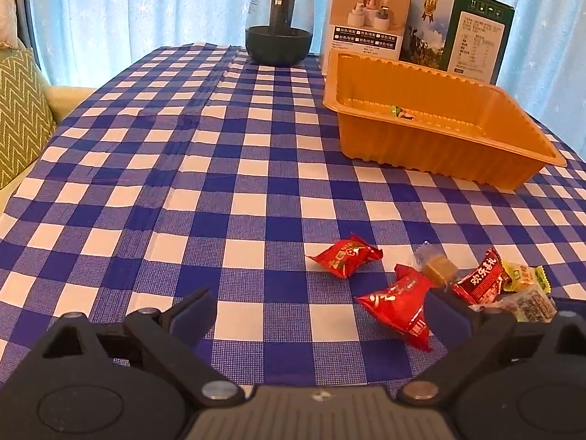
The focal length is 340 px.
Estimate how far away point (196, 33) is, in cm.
84.9
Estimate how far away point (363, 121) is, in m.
0.302
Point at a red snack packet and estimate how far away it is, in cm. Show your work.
Position in the image: (341, 258)
Endpoints: (338, 240), (354, 271)
Size in pixels = sqrt((354 - 338)**2 + (271 - 240)**2) = 35 px
Physical size ~ 2.3 cm
Depth = focal length * physical size / size in pixels = 340 * 2.3 / 35 = 22.3 cm
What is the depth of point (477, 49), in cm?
47.8
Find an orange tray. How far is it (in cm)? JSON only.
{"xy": [507, 148], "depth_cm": 29.6}
